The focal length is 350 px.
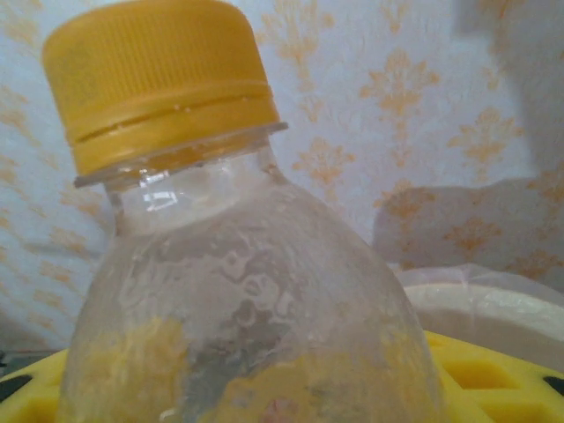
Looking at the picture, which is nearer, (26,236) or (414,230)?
(414,230)

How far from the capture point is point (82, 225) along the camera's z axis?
0.434 meters

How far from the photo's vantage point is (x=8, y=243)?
478 millimetres

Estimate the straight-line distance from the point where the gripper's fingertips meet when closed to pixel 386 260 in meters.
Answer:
0.345

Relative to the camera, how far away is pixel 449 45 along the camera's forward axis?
0.822 ft

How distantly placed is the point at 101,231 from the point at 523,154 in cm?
47.3

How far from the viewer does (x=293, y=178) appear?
1.142 ft

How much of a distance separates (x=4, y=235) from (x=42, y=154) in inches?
7.35

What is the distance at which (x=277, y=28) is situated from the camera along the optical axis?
0.257m

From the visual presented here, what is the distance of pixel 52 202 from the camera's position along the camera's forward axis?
41.1 cm

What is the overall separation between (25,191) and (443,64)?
0.461m

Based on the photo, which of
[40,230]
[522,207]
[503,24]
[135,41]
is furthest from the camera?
[40,230]

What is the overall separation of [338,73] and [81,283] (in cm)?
49.0

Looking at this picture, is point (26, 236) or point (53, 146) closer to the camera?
point (53, 146)

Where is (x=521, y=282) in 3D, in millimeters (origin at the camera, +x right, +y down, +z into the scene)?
(165, 52, 238)

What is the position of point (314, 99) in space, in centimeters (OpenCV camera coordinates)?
(2.4, -9.2, 29.0)

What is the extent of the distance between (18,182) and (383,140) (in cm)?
40.8

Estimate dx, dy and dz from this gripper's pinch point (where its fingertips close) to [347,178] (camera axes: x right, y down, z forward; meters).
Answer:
(0.061, -0.065, 0.247)

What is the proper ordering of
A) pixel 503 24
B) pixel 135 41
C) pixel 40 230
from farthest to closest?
1. pixel 40 230
2. pixel 503 24
3. pixel 135 41

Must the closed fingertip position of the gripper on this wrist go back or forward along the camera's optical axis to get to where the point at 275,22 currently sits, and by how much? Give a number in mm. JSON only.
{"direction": "forward", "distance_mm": 160}

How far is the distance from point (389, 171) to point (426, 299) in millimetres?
126

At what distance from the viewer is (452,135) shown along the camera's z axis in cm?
29.8

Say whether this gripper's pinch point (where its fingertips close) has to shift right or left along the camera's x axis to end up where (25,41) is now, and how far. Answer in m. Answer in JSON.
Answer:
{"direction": "left", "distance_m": 0.216}

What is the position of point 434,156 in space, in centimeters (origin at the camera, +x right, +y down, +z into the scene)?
(13.7, -4.8, 31.4)

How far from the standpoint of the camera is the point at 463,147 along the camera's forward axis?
0.999ft

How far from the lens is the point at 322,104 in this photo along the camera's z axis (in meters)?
0.292

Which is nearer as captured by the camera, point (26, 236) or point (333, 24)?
point (333, 24)
